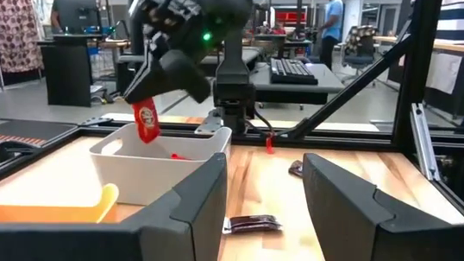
How far is the fingertip position from the grey basket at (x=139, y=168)? Round it.

About 0.31 meters.

